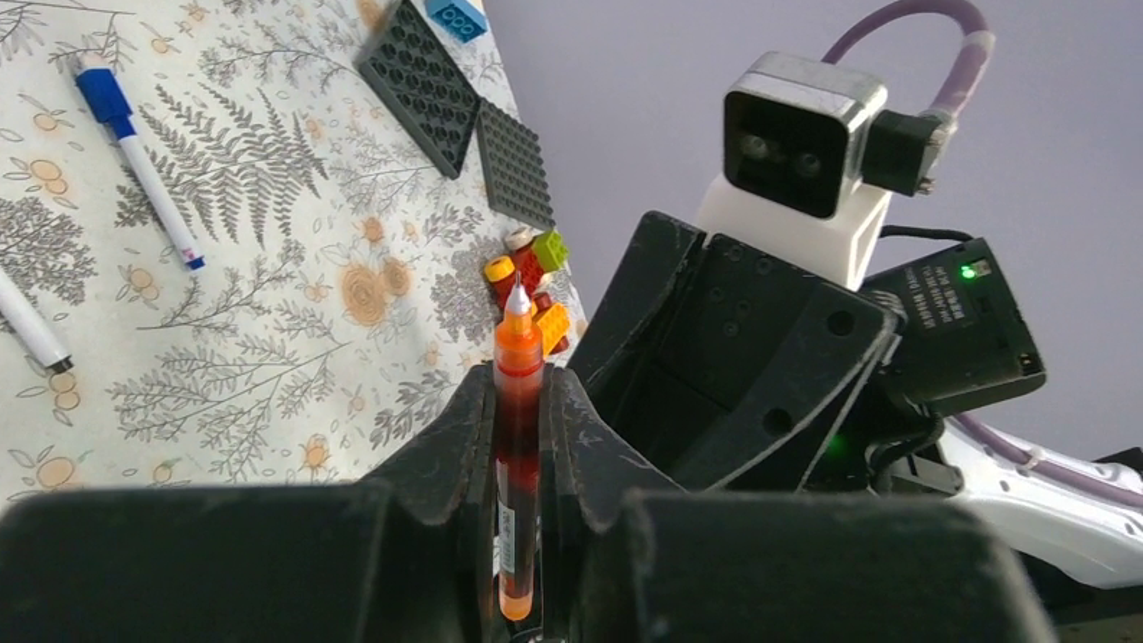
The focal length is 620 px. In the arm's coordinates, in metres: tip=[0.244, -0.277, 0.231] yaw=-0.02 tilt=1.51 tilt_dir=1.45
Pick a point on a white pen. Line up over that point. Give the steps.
White pen: pixel (97, 80)
Spot straight below the gripper: (57, 507)
Offset right in the image ~ -0.065 m (as if seen from straight overhead; perspective puts the point's pixel right of the landing spot)
Offset up in the image ~ 0.185 m
Image right, in the arm's axes = (cos(yaw), sin(yaw)) = (cos(-0.02), sin(-0.02)) = (1.000, -0.020)
Image up, in the arm's axes = (-sin(yaw), cos(yaw)) = (0.020, 1.000)
Move = offset right * image right + offset up * image up = -0.065 * (1.000, -0.020) + 0.185 * (0.020, 1.000) = (-0.061, 0.186) m
Goal = tip + move = (0.244, -0.277) + (-0.061, 0.186) = (0.183, -0.091) m
Length of the move = sqrt((-0.061)**2 + 0.186**2) = 0.196 m
Already lined up (within 0.02 m)? 0.196 >= 0.02, so no
